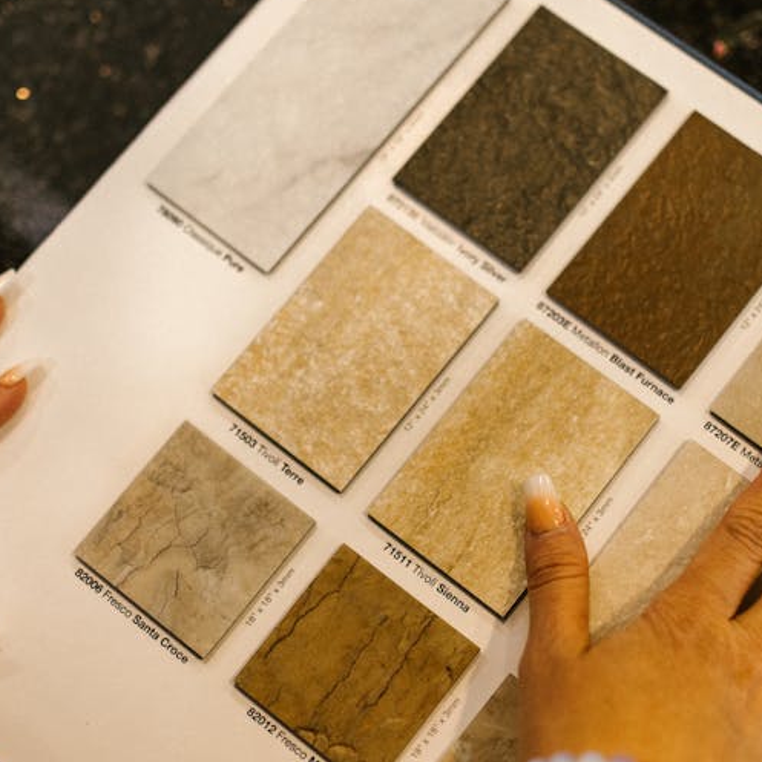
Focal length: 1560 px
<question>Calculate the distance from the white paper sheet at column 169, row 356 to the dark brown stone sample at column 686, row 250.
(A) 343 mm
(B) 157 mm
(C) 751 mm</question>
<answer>(B)</answer>
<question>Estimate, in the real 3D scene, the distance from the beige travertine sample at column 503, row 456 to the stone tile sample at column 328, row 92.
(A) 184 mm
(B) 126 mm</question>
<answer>(B)</answer>
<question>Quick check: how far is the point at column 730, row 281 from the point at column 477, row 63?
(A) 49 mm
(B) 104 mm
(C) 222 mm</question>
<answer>(B)</answer>
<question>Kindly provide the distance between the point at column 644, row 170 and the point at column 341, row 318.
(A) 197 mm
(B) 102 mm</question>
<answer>(B)</answer>
